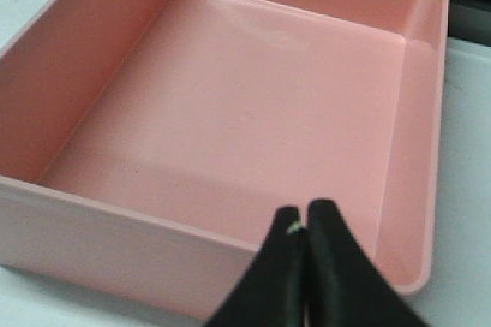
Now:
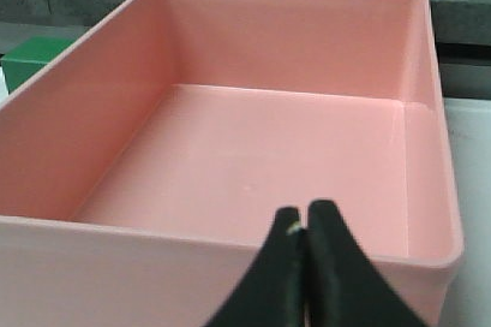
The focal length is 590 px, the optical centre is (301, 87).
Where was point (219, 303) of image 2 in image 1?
[211, 272]
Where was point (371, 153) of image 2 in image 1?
[365, 94]
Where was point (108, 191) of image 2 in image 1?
[112, 102]
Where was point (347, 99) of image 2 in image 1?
[352, 25]
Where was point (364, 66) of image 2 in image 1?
out of view
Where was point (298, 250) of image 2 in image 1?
on the gripper
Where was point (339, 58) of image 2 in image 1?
out of view
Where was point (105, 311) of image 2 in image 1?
[109, 256]
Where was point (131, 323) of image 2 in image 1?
[132, 268]
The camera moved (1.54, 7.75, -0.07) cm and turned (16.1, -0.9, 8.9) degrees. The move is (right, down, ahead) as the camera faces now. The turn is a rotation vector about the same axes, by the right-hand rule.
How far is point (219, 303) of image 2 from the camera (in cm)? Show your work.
Match in image 1: (211, 272)
Lens distortion: small
Without the rotation = (211, 272) rotated by (-16.1, 0.9, -8.9) degrees = (256, 490)
Parallax in y = 490 − 303 = 187 px
Pixels from centre = 490 − 87 = 403 px
Depth = (focal length × move down − pixels from centre × move ahead) ÷ parallax = (590 × 7.75 − 403 × (-0.07)) ÷ 187 = (4572.5 − (-28.21)) ÷ 187 = 4600.71 ÷ 187 = 24.6 cm
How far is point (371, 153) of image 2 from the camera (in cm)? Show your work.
Match in image 1: (365, 94)
Lens distortion: small
Without the rotation = (365, 94) rotated by (-16.1, 0.9, -8.9) degrees = (391, 253)
Parallax in y = 253 − 153 = 100 px
Pixels from centre = 253 − 87 = 166 px
Depth = (focal length × move down − pixels from centre × move ahead) ÷ parallax = (590 × 7.75 − 166 × (-0.07)) ÷ 100 = (4572.5 − (-11.62)) ÷ 100 = 4584.12 ÷ 100 = 45.8 cm
